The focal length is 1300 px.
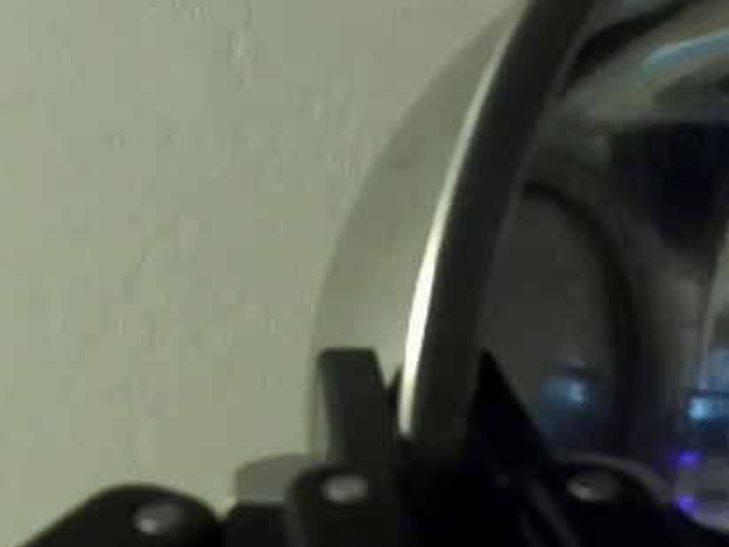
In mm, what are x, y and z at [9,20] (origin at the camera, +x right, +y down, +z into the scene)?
(-127, -91, 455)

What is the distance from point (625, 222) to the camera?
231mm

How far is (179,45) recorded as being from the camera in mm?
482

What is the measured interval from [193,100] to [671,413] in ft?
0.932

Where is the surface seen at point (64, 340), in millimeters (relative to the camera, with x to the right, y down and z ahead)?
(-107, 24, 451)

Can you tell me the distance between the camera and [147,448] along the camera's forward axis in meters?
0.459

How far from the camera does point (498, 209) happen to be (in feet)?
0.496

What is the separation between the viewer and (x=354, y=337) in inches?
6.81

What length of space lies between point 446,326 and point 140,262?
33.0 cm

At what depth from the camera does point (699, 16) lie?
0.703 feet

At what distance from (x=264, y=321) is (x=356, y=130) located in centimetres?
8.4

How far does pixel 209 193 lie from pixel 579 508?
0.363m

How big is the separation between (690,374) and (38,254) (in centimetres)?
27.3

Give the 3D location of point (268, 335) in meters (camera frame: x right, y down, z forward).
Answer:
(-0.037, 0.023, 0.484)

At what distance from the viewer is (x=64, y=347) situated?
1.479 ft

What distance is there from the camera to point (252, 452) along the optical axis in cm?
47.5

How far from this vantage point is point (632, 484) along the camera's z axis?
0.135 metres
